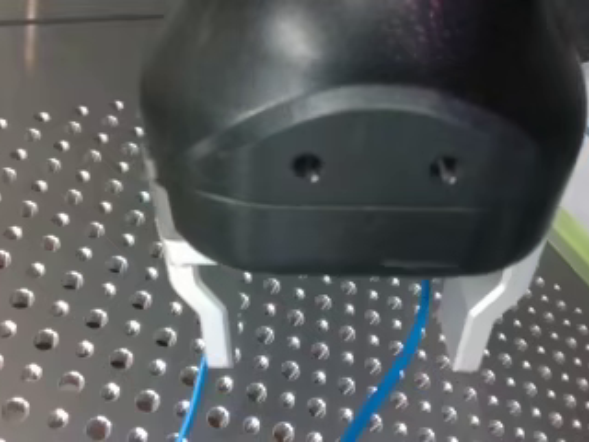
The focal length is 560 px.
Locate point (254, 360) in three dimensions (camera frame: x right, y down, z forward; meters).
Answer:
(-0.019, 0.066, 0.266)

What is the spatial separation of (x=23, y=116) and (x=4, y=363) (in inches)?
4.63

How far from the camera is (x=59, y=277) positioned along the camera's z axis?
248mm

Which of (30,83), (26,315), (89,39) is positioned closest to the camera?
(26,315)

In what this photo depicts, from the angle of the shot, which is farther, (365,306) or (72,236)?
(365,306)

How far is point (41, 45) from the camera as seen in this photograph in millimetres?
294

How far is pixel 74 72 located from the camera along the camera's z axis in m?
0.295

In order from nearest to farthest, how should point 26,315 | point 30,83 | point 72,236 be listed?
point 26,315, point 72,236, point 30,83

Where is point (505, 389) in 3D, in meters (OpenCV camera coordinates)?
(0.125, 0.100, 0.323)

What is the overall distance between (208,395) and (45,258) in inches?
3.65

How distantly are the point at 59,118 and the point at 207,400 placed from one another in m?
0.153

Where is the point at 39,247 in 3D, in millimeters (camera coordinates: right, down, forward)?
(-111, 12, 251)

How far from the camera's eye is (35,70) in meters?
0.287

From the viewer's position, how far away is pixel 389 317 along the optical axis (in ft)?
1.008

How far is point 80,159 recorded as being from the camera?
0.910 ft

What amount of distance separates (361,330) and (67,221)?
0.155 metres

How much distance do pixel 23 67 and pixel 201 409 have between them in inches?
7.36

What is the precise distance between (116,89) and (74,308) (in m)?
0.121

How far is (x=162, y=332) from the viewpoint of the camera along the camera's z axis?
0.828 feet

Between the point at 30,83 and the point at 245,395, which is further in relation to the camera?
the point at 30,83

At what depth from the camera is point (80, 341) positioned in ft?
0.779

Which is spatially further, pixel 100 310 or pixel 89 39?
pixel 89 39

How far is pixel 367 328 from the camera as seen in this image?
0.299 m
